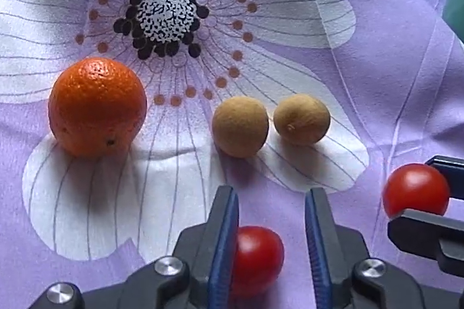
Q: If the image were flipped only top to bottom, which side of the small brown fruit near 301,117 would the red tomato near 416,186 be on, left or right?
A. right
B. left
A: A.
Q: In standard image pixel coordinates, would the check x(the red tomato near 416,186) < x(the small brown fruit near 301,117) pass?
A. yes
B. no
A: B.
